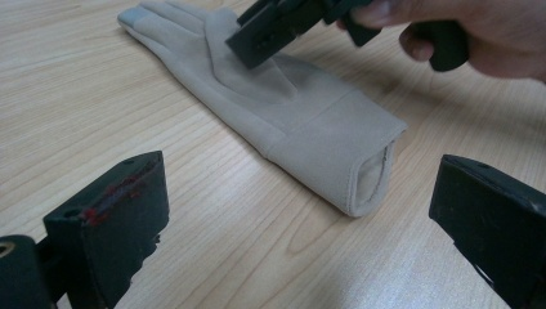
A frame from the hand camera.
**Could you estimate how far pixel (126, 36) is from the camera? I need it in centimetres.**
22.7 cm.

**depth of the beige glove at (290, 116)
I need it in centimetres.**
17.6 cm.

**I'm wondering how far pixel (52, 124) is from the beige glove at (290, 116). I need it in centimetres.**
14.0 cm.

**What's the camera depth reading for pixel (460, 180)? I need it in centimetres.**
7.5 cm.

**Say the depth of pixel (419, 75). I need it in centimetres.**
24.0 cm.

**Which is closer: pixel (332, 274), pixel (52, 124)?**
Pixel (332, 274).

